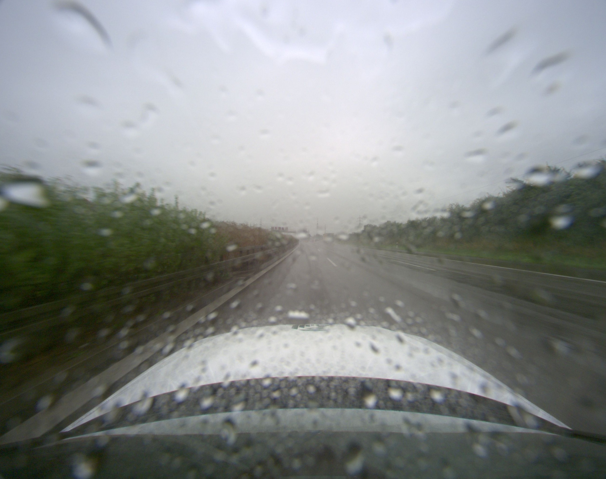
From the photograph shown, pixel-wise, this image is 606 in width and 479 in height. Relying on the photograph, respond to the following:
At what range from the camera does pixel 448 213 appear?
111 ft

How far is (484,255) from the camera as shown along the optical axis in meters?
18.9

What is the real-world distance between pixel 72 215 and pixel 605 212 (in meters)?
25.2

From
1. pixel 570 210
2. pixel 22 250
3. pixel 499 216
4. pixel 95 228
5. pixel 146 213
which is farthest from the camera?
pixel 499 216

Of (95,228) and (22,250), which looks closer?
(22,250)

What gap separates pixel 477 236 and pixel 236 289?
2798 cm

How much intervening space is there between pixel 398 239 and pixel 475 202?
18.7 m

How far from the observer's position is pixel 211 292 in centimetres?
613

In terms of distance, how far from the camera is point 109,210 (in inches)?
144

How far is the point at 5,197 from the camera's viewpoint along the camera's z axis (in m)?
2.66

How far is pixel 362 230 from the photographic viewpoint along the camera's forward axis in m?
76.6

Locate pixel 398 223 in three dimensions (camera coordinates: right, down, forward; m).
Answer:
(20.49, -3.38, 51.21)

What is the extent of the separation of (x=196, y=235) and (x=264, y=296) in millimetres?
2431

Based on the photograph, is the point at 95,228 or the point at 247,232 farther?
the point at 247,232

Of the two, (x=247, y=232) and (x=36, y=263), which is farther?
(x=247, y=232)

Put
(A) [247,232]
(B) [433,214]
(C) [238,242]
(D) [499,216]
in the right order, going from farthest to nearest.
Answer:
(B) [433,214]
(D) [499,216]
(A) [247,232]
(C) [238,242]

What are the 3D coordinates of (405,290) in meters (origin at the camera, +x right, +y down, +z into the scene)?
(2.83, 1.50, 6.53)

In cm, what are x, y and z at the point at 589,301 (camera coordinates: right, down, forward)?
(654, 144, 526)

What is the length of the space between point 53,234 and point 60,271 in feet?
1.46

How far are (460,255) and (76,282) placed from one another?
80.4ft

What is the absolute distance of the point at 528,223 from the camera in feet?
64.2

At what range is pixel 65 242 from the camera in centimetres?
280

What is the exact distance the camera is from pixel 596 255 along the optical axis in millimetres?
13486
